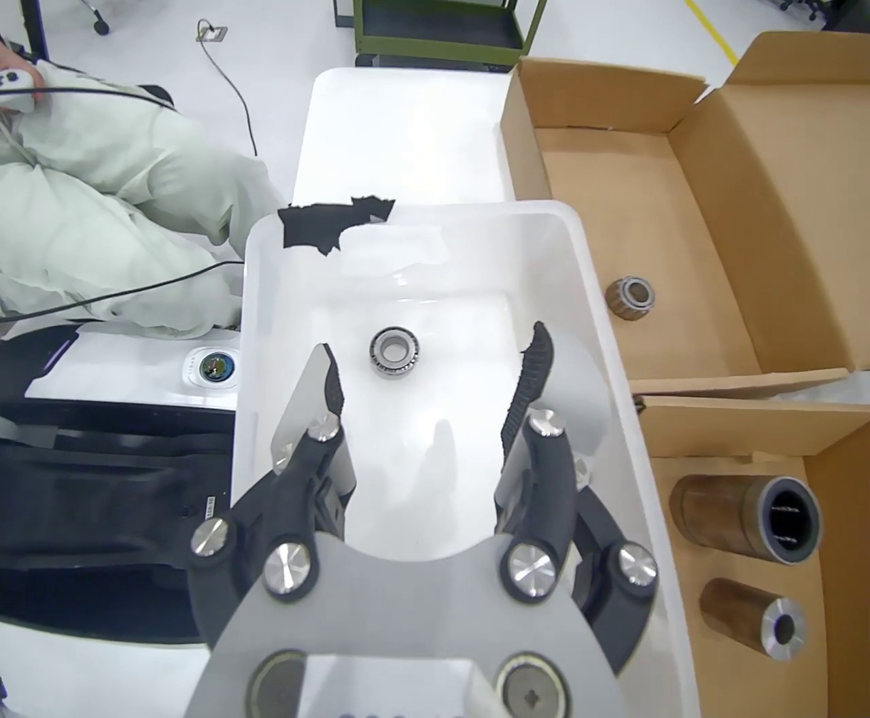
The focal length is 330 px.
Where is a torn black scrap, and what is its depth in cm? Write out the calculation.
Pixel: (315, 225)
Edges: (284, 234), (385, 220)
Apparent size = sqrt((385 - 284)^2 + (234 - 220)^2) = 102 px
Physical size ≈ 6.1 cm
Depth = focal length * physical size / apparent size = 330 * 6.1 / 102 = 19.7 cm
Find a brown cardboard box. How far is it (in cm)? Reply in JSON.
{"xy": [735, 200], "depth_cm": 28.4}
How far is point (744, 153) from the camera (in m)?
0.275
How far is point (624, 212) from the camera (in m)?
0.312
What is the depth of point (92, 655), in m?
0.357
